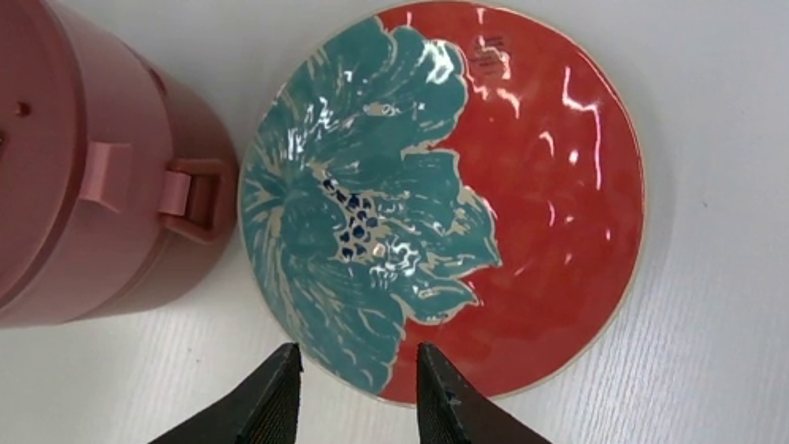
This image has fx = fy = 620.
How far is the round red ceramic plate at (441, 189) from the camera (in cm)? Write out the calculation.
True size ≈ 21.0 cm
Edge pixels: (242, 214), (641, 185)
Size in the image = √((641 − 242)² + (214 − 185)²) = 400 px
Depth = focal length × true size ÷ size in the image = 620 × 21.0 ÷ 400 = 32.5 cm
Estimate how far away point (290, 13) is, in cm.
36.8
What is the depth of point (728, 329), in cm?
32.1
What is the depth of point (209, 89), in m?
0.377
